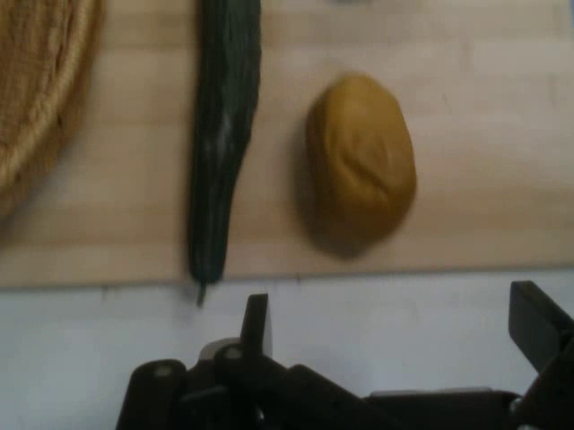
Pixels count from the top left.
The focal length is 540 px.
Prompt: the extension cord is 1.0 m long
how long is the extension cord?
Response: 1.0 m

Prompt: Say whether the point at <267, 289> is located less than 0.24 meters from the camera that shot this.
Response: nope

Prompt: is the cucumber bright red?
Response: no, it's dark green

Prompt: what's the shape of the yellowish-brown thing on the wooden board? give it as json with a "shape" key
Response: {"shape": "oval"}

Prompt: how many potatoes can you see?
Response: just one

